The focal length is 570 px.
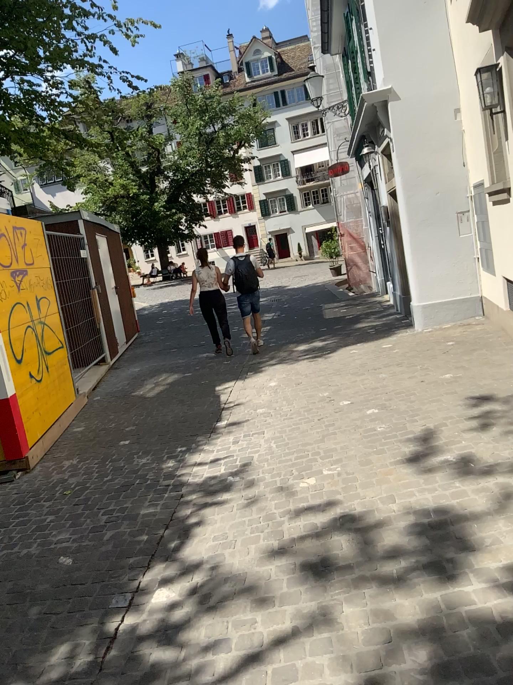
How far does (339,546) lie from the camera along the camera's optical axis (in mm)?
2623

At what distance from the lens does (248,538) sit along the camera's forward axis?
9.55 feet

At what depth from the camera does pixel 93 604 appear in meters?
2.62

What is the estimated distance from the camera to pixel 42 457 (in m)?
4.85

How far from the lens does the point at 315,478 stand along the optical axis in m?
3.43

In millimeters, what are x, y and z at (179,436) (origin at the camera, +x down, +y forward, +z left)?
(820, 4906, 674)

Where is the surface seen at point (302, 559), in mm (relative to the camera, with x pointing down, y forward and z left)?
(990, 2590, -201)

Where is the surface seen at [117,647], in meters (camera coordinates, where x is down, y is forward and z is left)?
(1.23, 2.29, 0.56)

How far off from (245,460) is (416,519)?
5.28ft

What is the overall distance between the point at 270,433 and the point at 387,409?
929 mm

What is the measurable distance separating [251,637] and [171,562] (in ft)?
2.66

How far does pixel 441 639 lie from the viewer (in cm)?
190

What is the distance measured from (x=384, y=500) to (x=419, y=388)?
6.05 ft

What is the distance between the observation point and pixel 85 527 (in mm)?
3426

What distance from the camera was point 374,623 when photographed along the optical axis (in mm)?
2059

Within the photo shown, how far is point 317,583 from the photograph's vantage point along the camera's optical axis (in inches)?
93.7

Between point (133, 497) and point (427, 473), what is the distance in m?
1.88
